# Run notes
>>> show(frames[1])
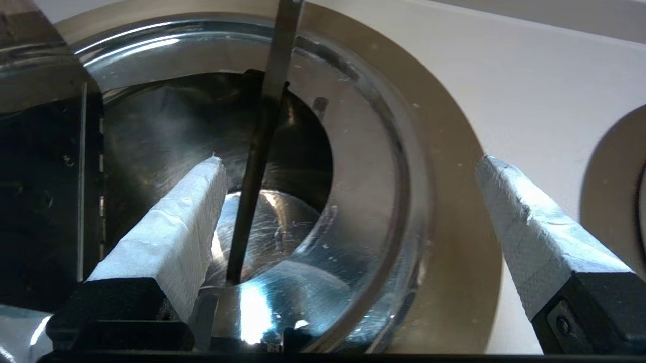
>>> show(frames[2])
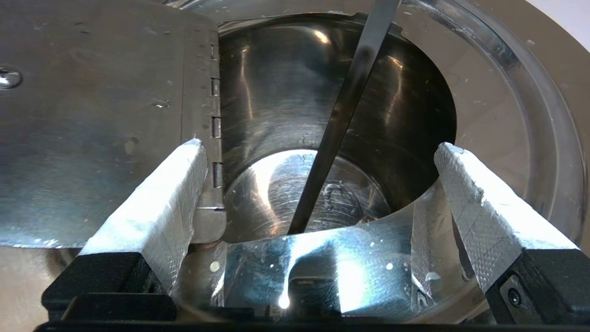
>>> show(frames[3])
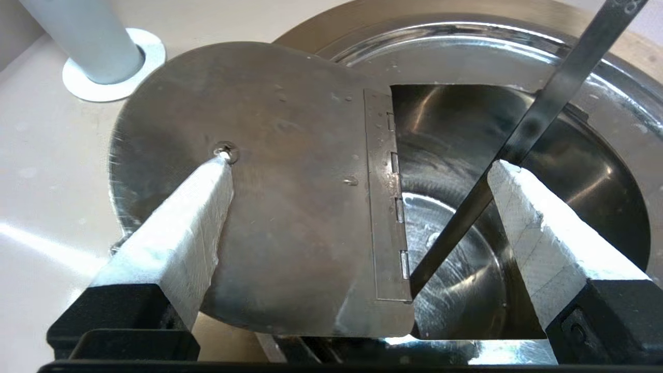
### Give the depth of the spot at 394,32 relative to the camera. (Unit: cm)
Around 20.3cm.

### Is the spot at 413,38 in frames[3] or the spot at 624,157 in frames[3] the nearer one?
The spot at 624,157 in frames[3] is nearer the lens.

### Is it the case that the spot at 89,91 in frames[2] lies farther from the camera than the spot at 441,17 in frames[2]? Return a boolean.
false

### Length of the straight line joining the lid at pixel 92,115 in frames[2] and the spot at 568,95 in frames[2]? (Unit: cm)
Straight line: 21.8cm.

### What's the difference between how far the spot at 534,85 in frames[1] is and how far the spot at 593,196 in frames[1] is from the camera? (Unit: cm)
Roughly 4.5cm farther from the camera.

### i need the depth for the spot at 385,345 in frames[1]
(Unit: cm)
Somewhere near 13.2cm.

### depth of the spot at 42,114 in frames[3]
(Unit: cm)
The camera is 18.9cm from the spot at 42,114 in frames[3].

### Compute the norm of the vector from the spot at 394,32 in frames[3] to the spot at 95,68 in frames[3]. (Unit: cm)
approx 17.0cm

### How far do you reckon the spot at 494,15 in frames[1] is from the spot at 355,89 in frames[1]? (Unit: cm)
Estimated: 14.8cm.

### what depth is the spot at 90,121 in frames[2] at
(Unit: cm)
It's about 12.9cm away.

